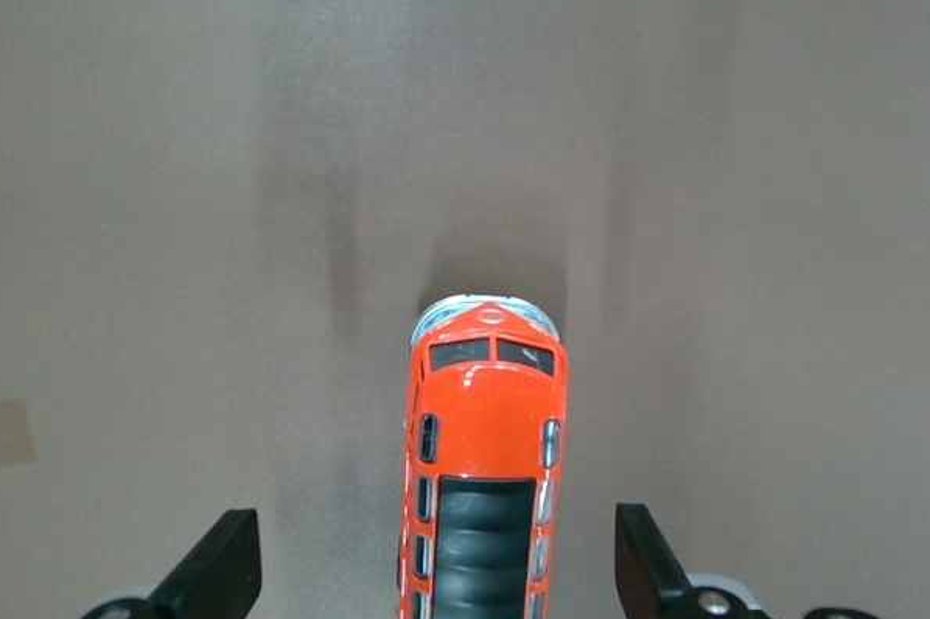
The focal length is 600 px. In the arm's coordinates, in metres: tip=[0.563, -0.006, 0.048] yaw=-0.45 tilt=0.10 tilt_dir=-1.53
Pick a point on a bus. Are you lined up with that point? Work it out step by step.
Bus: at (482, 481)
Where the gripper would land: (441, 520)
Offset right in the image ≈ 0.011 m
Offset up in the image ≈ 0.012 m
Image right, in the arm's axes = (cos(yaw), sin(yaw)) = (cos(-0.45), sin(-0.45)) = (0.900, -0.435)
Image up, in the arm's axes = (-sin(yaw), cos(yaw)) = (0.435, 0.900)
Move = offset right · image right + offset up · image up = 0.011 · (0.900, -0.435) + 0.012 · (0.435, 0.900) = (0.015, 0.006) m
Goal = tip + move = (0.563, -0.006) + (0.015, 0.006) = (0.578, 0.000) m
Distance to move = √(0.015² + 0.006²) = 0.016 m
Lined up (within 0.02 m)? 0.016 < 0.02, so yes
